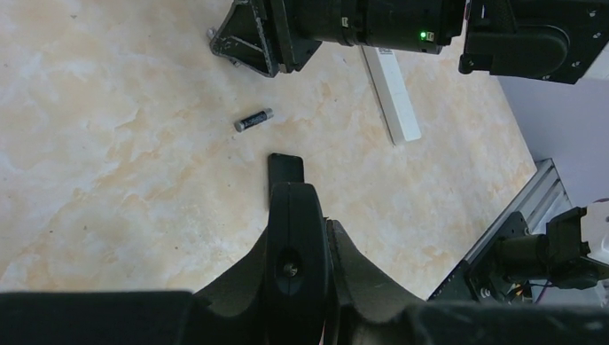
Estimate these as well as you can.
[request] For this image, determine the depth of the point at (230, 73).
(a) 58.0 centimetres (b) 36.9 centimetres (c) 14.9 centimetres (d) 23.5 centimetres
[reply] b
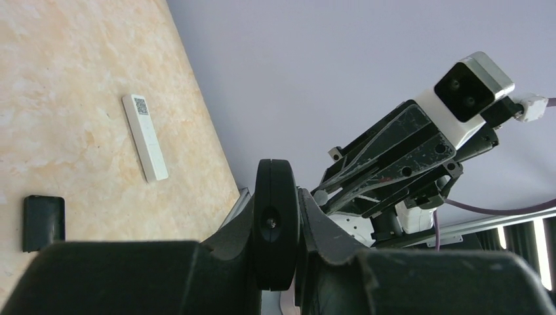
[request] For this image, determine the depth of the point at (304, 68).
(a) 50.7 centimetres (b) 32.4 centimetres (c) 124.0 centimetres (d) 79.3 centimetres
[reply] d
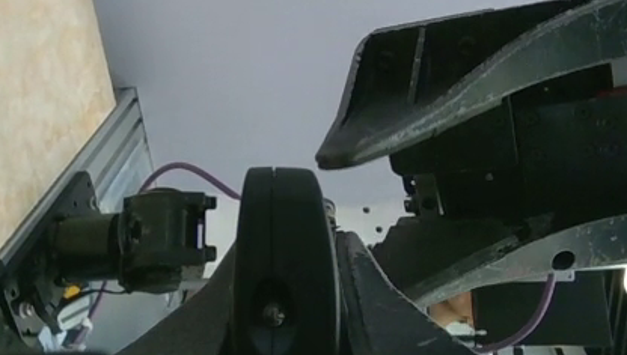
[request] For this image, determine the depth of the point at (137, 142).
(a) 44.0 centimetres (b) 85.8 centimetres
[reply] b
